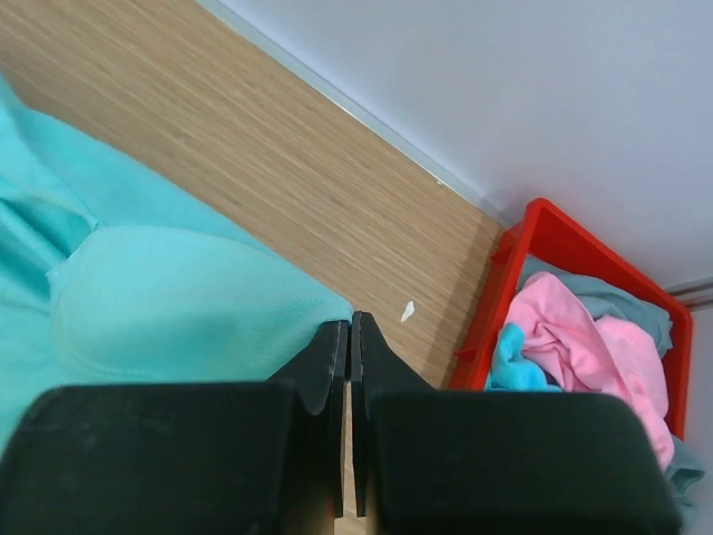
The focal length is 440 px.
Q: Estimate the true distance between the spot at pixel <183, 145> and the spot at pixel <361, 96>. (Unit: cm) Return JSON.
A: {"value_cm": 23.4}
Q: Estimate the true distance between the spot at pixel <466, 206> and the spot at pixel <295, 375>. (Unit: cm) Return JSON.
A: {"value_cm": 53.8}
Q: Estimate the true distance between the spot at pixel <565, 210> and the spot at pixel <501, 205>. (Unit: cm) Return JSON.
A: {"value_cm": 8.3}
Q: I'm trying to figure out if the spot at pixel <295, 375> or the spot at pixel <250, 129> is closer to the camera. Which? Return JSON.
A: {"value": "spot at pixel <295, 375>"}
